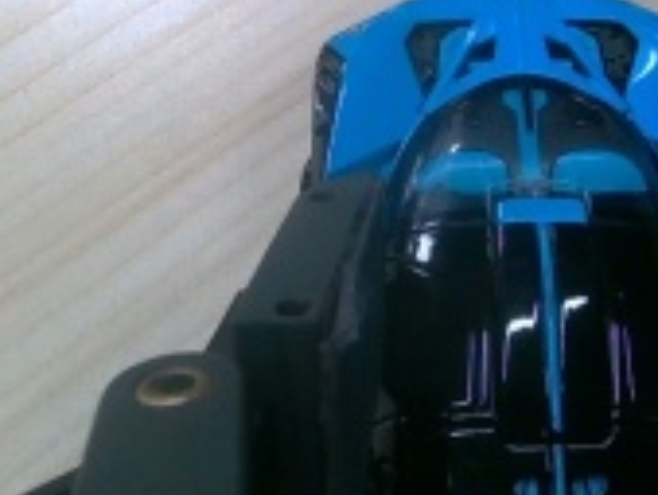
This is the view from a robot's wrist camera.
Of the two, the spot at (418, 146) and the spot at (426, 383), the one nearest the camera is the spot at (426, 383).
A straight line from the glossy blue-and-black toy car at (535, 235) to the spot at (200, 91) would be 91 millimeters long.
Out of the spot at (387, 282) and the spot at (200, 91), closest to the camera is the spot at (387, 282).
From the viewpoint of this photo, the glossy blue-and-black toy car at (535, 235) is 91 millimeters away.
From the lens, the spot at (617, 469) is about 80 millimeters away.
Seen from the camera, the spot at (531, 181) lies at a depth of 98 millimeters.
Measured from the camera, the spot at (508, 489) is 81 millimeters away.
